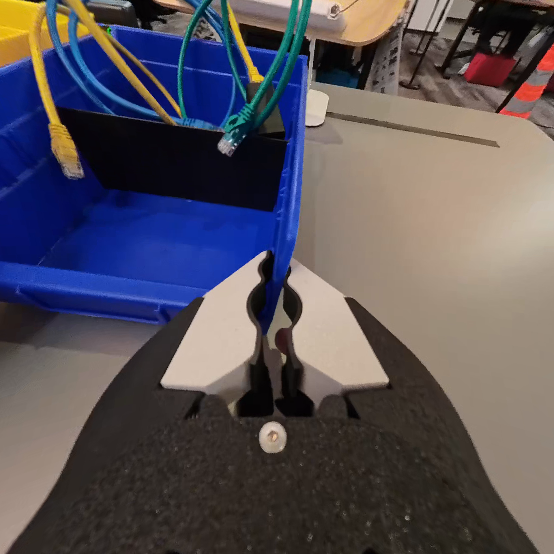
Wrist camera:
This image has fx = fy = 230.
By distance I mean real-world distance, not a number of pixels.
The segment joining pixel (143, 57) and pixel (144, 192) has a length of 156 mm.
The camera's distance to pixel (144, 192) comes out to 247 mm.
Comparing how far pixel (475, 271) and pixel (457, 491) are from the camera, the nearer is pixel (457, 491).
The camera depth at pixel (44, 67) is 183 mm.
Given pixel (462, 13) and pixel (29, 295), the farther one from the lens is pixel (462, 13).
